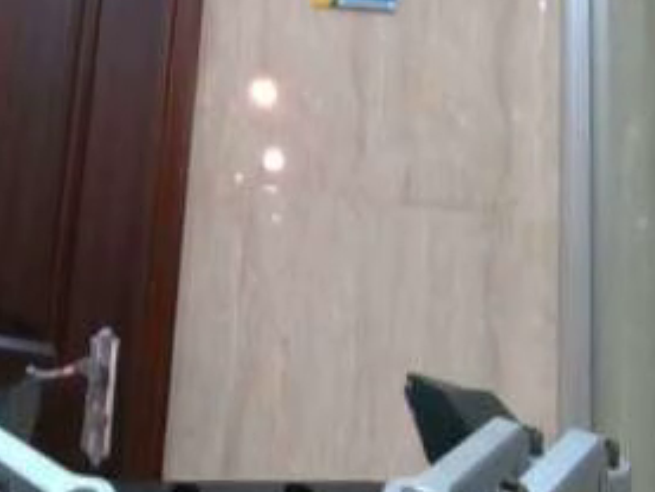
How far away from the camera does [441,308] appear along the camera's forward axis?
3.559 feet

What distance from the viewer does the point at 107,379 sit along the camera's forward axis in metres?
1.12

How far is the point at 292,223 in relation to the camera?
108.4 cm

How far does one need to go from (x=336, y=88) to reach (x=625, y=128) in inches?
14.69

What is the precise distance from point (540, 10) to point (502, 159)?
0.18 m

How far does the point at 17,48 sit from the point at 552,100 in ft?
2.69

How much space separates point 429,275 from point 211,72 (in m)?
0.37

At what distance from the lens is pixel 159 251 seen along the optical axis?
3.428 ft

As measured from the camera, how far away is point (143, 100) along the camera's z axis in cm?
118.3

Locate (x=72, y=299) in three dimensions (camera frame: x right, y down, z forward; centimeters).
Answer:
(-39.3, 6.3, 114.2)

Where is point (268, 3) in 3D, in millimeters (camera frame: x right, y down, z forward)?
(-89, -269, 1122)

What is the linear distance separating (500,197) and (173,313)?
46.2cm

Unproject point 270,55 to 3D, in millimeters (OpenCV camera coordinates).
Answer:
(-85, -209, 1112)

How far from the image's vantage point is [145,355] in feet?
3.36

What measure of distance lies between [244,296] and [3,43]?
1.725ft

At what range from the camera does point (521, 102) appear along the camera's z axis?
1.13 metres

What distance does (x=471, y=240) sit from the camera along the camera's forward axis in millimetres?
1100

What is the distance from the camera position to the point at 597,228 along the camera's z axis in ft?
3.52
